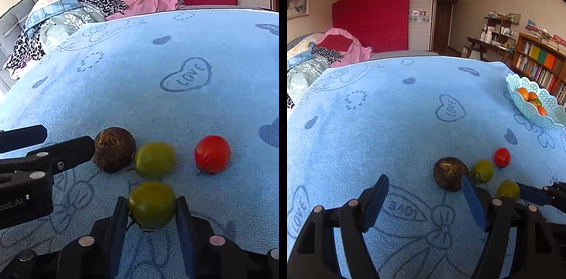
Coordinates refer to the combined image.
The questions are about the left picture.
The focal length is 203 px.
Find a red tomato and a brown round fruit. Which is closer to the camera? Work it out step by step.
Red tomato: pixel (212, 154), depth: about 13.6 cm
Brown round fruit: pixel (114, 149), depth: about 16.0 cm
Compare the depths: 13.6 < 16.0
Answer: red tomato
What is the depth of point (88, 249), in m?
0.071
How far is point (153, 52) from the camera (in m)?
0.286
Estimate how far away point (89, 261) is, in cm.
6.8
